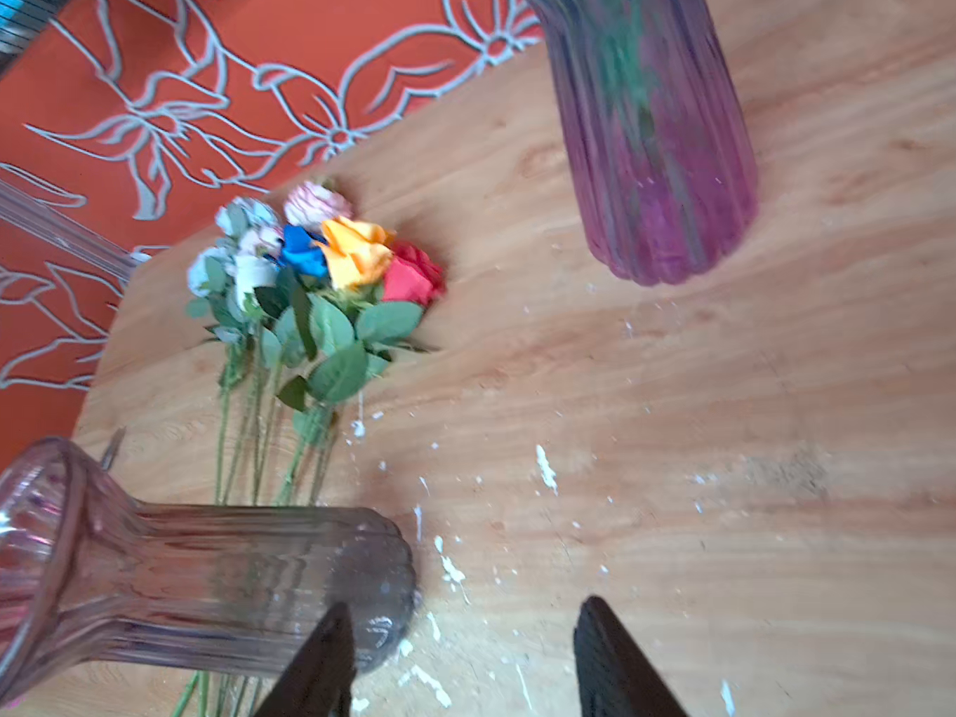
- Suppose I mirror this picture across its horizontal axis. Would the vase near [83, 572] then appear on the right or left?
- left
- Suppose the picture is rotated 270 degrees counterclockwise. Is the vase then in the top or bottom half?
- top
